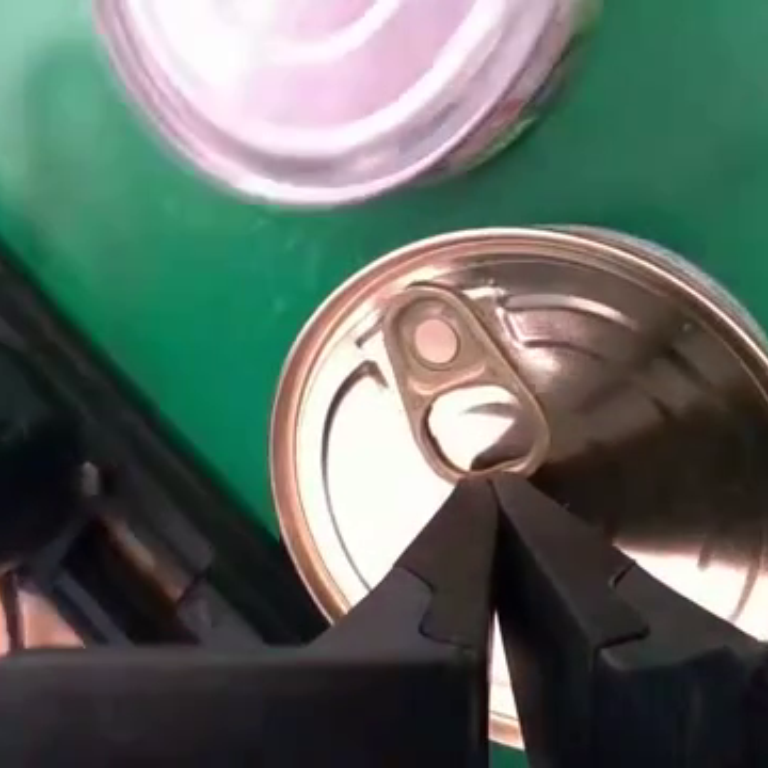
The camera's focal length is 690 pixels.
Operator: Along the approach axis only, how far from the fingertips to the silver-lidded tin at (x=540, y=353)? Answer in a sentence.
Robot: In the pointing direction, the distance still to close between the jaws and the silver-lidded tin at (x=540, y=353) is 0.5 centimetres.
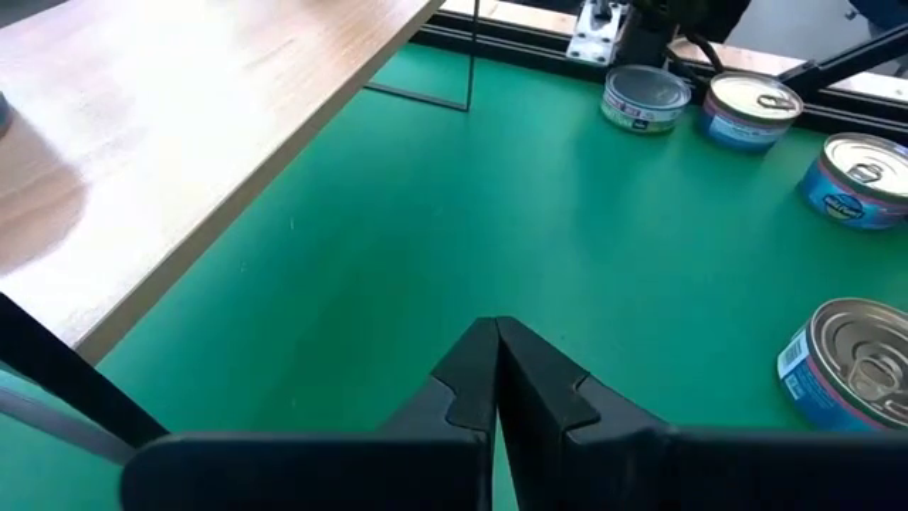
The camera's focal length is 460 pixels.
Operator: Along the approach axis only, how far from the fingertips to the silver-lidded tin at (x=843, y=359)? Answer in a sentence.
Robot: In the pointing direction, the distance still to close between the jaws and the silver-lidded tin at (x=843, y=359) is 13.2 centimetres.
